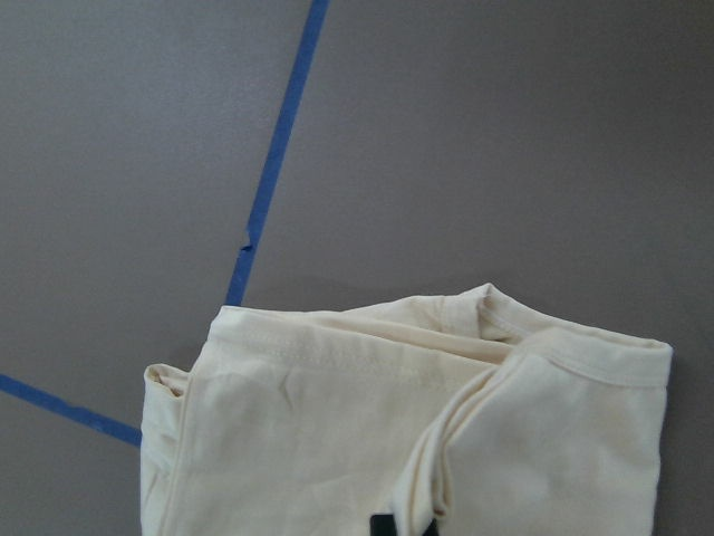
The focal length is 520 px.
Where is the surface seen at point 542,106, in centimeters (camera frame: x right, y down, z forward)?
(9.5, -8.2, 26.6)

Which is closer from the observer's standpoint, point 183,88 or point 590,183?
point 590,183

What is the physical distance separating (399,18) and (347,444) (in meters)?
0.23

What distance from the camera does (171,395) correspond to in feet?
0.92

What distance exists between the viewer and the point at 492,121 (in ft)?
0.89

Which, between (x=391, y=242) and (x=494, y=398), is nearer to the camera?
(x=494, y=398)

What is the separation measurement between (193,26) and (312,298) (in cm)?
18.1

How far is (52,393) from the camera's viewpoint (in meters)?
0.32

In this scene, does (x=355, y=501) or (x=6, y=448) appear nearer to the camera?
(x=355, y=501)

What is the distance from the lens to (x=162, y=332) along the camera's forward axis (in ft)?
0.99

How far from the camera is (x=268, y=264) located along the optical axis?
0.965ft

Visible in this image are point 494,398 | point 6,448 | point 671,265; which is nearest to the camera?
point 494,398

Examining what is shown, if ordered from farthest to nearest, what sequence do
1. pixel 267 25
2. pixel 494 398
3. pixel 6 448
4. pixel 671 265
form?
1. pixel 6 448
2. pixel 267 25
3. pixel 671 265
4. pixel 494 398

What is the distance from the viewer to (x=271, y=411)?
0.27 meters

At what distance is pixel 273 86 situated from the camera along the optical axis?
29.9 centimetres

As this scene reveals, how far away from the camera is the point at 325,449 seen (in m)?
0.26

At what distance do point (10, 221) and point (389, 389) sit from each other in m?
0.27

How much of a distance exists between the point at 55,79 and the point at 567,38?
310 millimetres

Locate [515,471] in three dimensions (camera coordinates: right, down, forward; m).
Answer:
(0.071, 0.092, 0.231)

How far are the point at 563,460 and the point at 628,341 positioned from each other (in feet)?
0.21

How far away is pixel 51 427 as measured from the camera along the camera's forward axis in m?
0.32

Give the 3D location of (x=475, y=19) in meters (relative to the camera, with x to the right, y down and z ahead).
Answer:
(0.063, -0.132, 0.275)

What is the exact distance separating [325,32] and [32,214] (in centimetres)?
21.7
